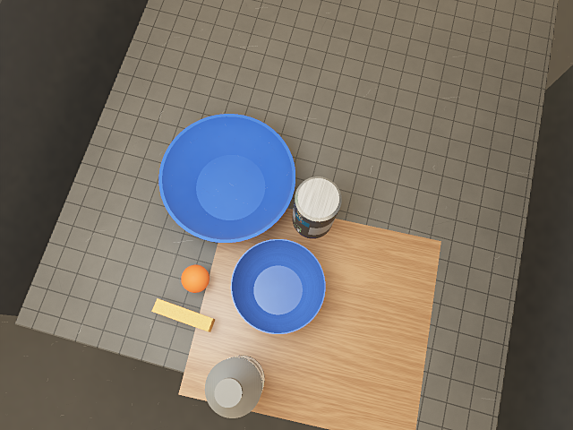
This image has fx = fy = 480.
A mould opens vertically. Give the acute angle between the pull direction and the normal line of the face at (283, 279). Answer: 0°.
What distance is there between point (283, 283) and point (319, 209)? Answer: 15.5 cm.
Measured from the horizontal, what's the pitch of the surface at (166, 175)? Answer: 58°.
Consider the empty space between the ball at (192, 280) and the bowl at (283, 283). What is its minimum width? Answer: 4.5 cm.
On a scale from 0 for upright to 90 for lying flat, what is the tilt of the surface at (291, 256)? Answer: 34°.
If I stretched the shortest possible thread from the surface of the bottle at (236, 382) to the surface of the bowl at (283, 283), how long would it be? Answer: 4.0 cm.
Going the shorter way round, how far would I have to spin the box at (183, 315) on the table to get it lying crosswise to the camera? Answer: 19°.
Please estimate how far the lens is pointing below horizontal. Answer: 75°.
